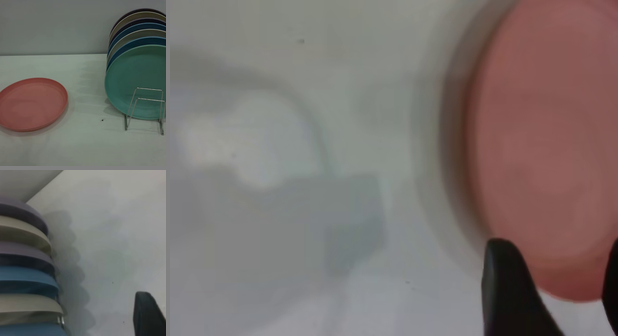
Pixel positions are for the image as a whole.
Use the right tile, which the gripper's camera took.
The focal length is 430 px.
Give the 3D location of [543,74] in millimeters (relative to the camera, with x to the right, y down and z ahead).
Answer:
(89, -61, 267)

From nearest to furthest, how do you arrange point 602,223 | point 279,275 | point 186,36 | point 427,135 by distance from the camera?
1. point 186,36
2. point 279,275
3. point 427,135
4. point 602,223

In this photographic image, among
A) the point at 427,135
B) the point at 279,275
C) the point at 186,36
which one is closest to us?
the point at 186,36

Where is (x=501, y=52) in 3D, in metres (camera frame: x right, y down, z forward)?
(0.059, -0.069, 0.247)

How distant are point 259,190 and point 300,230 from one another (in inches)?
1.04

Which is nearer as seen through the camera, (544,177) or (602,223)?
(544,177)

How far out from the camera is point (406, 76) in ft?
0.721

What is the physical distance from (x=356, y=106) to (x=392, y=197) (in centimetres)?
5.0

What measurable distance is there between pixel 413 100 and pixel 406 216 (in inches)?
2.38

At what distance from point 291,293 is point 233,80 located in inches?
3.80

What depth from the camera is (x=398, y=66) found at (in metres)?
0.217

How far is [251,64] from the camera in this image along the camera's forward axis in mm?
181

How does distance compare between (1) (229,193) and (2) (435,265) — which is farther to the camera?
(2) (435,265)

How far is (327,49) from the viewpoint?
0.648 feet

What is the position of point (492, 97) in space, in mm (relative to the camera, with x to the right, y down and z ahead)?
(54, -44, 248)

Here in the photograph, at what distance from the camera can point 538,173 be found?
0.273 m

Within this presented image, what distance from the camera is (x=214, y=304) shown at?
179mm

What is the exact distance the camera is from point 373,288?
0.714 feet

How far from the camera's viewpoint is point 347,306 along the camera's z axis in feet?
0.692

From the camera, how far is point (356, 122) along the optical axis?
0.207m

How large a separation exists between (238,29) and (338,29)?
0.044m

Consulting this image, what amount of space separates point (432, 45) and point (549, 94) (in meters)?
0.091

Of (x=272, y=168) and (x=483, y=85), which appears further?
(x=483, y=85)
